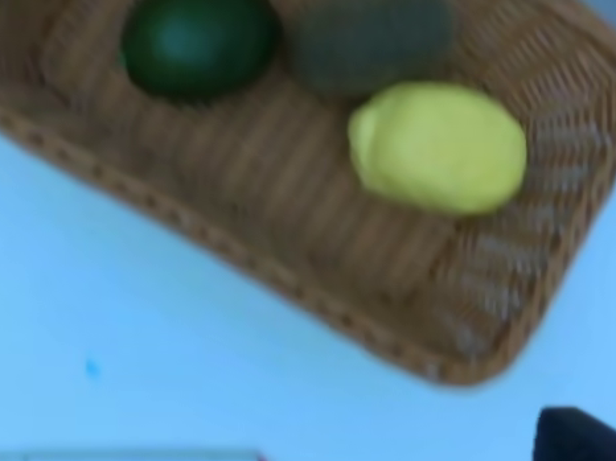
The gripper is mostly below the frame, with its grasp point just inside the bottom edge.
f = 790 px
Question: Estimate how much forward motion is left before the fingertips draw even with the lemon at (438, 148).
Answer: 25.8 cm

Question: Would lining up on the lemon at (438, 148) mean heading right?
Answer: yes

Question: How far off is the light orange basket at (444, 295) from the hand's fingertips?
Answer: 31.5 cm

